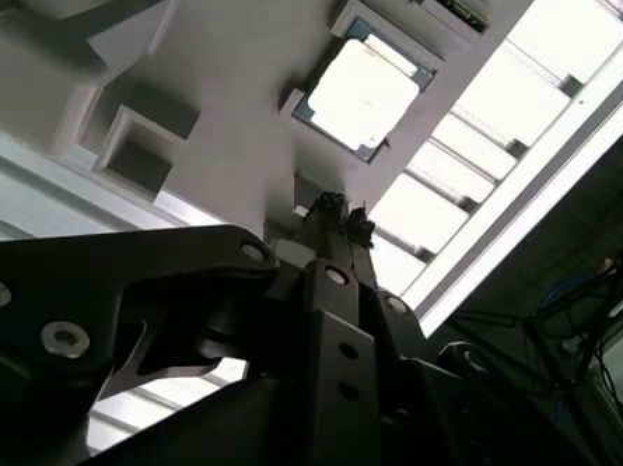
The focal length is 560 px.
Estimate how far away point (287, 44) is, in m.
0.268
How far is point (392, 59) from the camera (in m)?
0.261
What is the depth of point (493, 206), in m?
0.321
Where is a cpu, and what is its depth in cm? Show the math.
Pixel: (364, 90)
Edges: (333, 139), (394, 48)
Apparent size = √((394 − 333)² + (139 − 48)²) = 110 px
Physical size ≈ 5.1 cm
Depth = focal length × physical size / apparent size = 560 × 5.1 / 110 = 26.0 cm
